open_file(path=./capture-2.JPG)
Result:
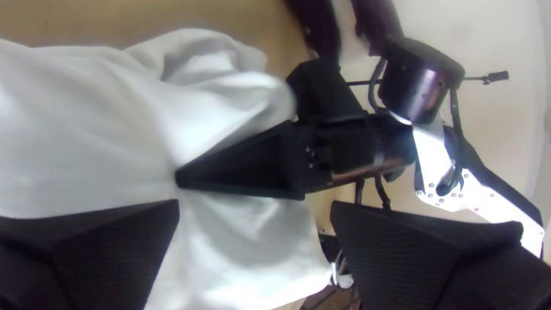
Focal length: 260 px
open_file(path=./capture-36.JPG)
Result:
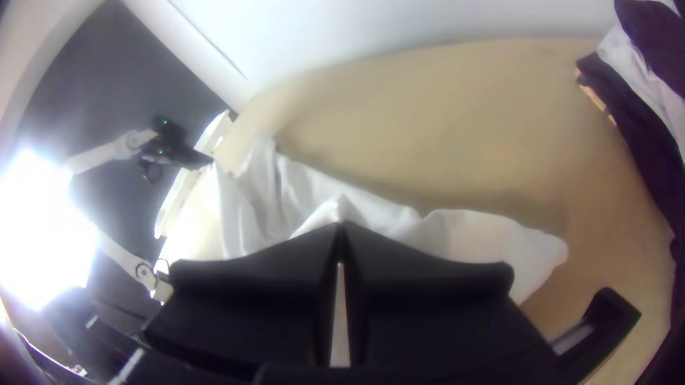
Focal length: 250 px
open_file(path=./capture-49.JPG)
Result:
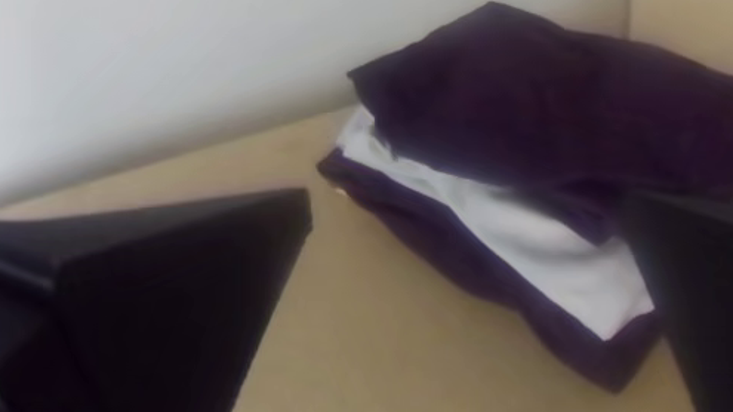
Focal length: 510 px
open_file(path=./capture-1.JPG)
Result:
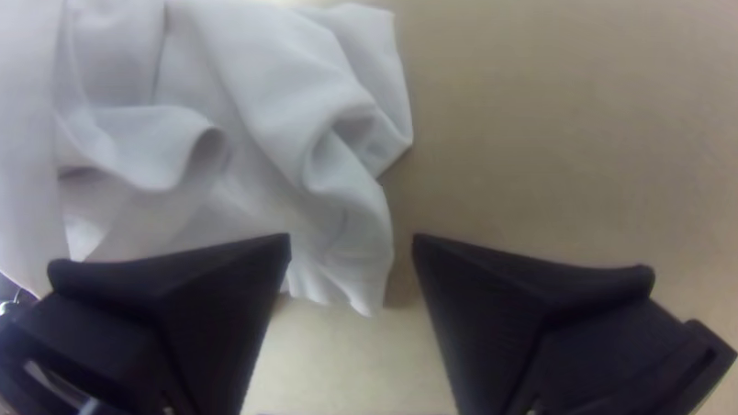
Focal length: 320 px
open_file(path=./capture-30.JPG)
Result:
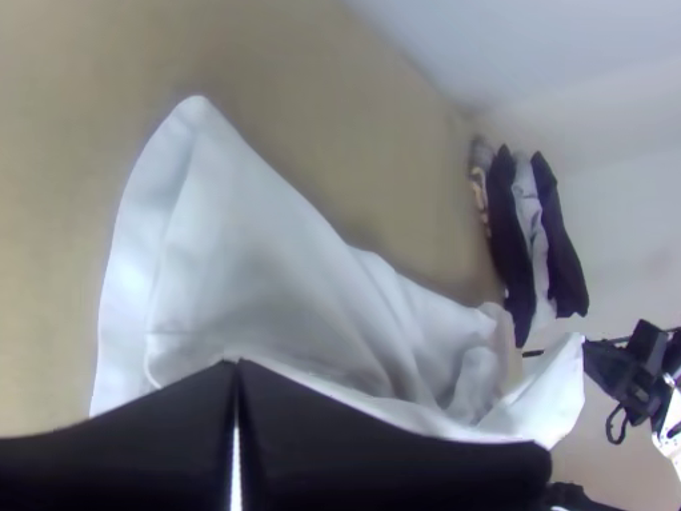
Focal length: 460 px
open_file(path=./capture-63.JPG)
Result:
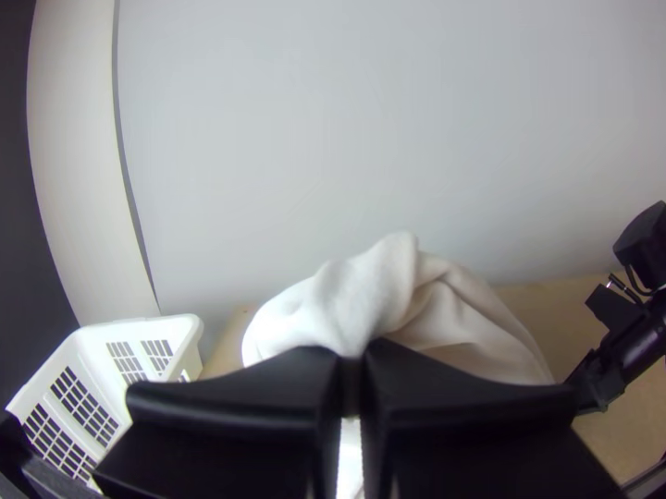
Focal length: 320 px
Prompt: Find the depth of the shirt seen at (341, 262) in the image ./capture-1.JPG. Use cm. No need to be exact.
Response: 13 centimeters from the camera.

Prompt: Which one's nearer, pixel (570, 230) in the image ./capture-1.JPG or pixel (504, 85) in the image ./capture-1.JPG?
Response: Pixel (570, 230) in the image ./capture-1.JPG is closer to the camera.

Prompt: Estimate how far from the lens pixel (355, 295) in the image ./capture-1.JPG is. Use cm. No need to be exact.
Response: Estimated at 13 centimeters.

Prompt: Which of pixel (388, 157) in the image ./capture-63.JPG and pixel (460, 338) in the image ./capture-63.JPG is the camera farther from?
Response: I'd go with pixel (388, 157) in the image ./capture-63.JPG.

